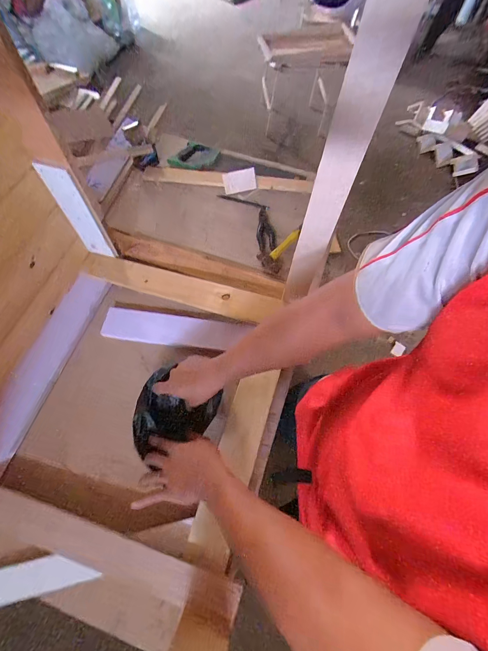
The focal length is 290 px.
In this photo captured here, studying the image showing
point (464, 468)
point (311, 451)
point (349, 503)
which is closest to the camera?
point (464, 468)

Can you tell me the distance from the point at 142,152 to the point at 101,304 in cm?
51.4

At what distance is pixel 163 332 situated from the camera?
2.331ft

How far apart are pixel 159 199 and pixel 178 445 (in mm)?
830

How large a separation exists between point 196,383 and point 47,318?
0.473 metres

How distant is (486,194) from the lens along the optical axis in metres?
0.233

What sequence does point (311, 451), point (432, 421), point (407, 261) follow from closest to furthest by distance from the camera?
point (432, 421)
point (407, 261)
point (311, 451)

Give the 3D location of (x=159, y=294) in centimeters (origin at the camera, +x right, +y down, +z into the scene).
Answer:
(-21.2, -7.7, 73.5)

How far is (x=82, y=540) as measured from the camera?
1.694ft

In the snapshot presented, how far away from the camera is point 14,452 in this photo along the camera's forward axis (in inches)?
24.62

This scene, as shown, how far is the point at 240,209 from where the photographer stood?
0.961 metres

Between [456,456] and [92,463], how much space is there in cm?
66.0

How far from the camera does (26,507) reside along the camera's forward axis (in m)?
0.544

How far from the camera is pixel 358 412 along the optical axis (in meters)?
0.386

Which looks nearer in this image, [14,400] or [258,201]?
[14,400]

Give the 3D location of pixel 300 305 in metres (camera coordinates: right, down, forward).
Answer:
(0.089, -0.031, 0.457)

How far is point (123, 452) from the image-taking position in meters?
0.633

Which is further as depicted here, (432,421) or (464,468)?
(432,421)

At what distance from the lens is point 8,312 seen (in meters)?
0.724

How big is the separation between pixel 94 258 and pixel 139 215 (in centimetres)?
41.0

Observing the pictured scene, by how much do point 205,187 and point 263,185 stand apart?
0.184m

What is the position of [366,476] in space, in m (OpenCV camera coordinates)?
(0.140, 0.172, 0.333)

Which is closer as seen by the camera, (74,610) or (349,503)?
(349,503)
